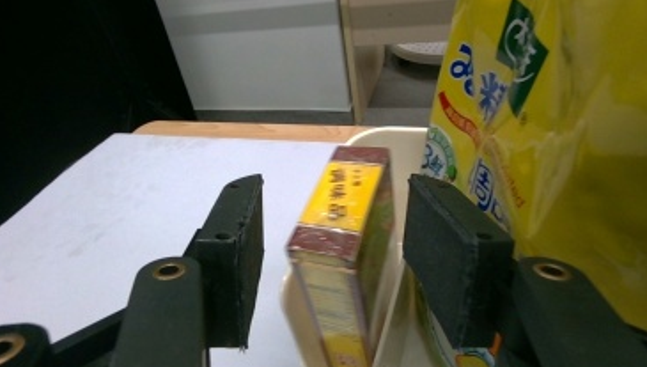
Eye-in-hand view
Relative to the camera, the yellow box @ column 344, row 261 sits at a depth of 0.120m.
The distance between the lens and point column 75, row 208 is 0.372m.
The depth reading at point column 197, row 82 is 1.561m.
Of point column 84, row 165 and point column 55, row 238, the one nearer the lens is point column 55, row 238.
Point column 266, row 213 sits 0.326m from the camera.
